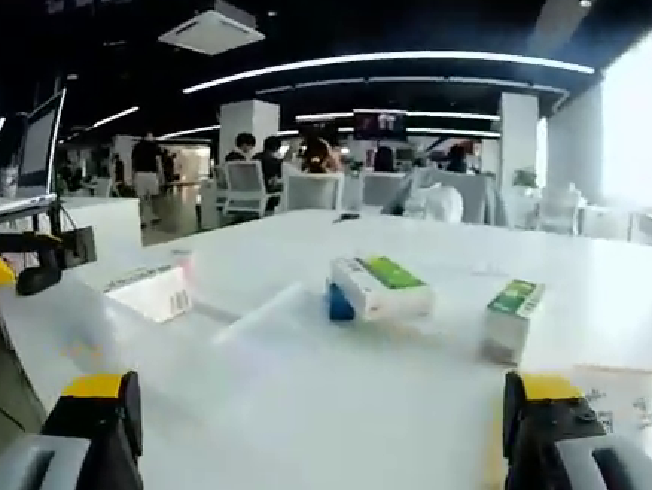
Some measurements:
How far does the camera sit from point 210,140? The range from the camera to point 210,140 is 4.96 metres.
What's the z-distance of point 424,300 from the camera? In this image, the depth of point 424,300 is roughly 0.32 metres.
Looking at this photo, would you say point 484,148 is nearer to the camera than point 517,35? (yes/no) No.
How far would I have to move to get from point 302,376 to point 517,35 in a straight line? Going straight from point 302,376 to point 517,35 covers 4.31 metres.
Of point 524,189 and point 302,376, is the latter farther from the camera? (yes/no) No.
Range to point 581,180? Seen from the camera, point 581,180 lies at a depth of 3.69 metres.
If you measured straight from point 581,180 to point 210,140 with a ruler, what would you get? A straight line from point 581,180 to point 210,140 would be 6.19 metres long.
